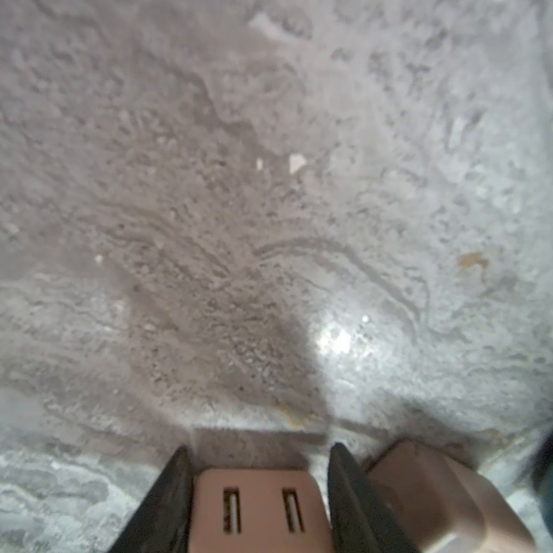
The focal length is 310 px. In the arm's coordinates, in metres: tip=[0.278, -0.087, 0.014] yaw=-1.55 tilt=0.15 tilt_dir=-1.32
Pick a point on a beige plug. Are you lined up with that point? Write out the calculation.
Beige plug: at (256, 511)
Where the gripper would land: (261, 456)
Offset right in the picture ≈ -0.003 m
Offset up in the picture ≈ 0.000 m
Picture right, in the arm's axes = (cos(yaw), sin(yaw)) = (cos(-1.55), sin(-1.55)) = (0.021, -1.000)
Picture up, in the arm's axes = (-sin(yaw), cos(yaw)) = (1.000, 0.021)
Move = offset right × picture right + offset up × picture up = -0.003 × (0.021, -1.000) + 0.000 × (1.000, 0.021) = (0.000, 0.003) m
Target = tip + move = (0.278, -0.087) + (0.000, 0.003) = (0.278, -0.084) m
Distance to move = √(0.000² + 0.003²) = 0.003 m
Lined up (within 0.02 m)? 0.003 < 0.02, so yes
